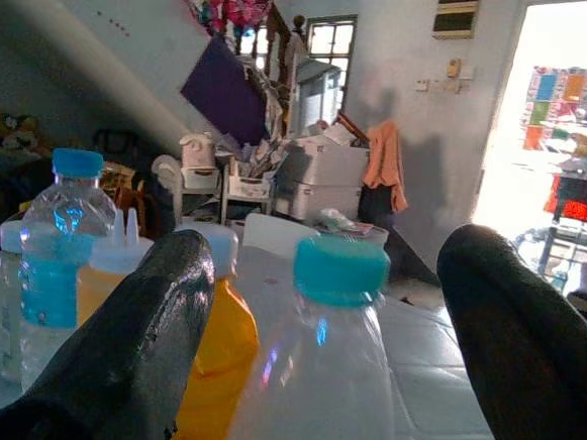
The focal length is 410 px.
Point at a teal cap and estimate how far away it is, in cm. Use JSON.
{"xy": [340, 271], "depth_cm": 11.7}
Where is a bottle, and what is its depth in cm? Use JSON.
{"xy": [72, 214], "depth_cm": 26.9}
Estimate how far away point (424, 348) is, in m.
0.53
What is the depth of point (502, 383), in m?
0.07
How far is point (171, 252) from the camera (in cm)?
8.2
